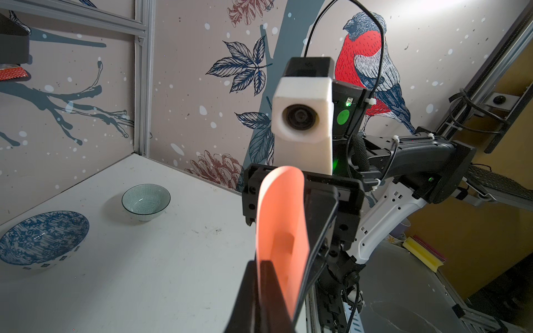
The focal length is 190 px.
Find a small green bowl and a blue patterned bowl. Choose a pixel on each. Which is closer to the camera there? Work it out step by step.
Small green bowl: at (145, 201), depth ~ 54.1 cm
Blue patterned bowl: at (43, 237), depth ~ 38.9 cm
Depths: 38.9 < 54.1
Answer: blue patterned bowl
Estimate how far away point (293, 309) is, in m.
0.066
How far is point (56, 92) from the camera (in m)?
0.468
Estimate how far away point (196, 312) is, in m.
0.386
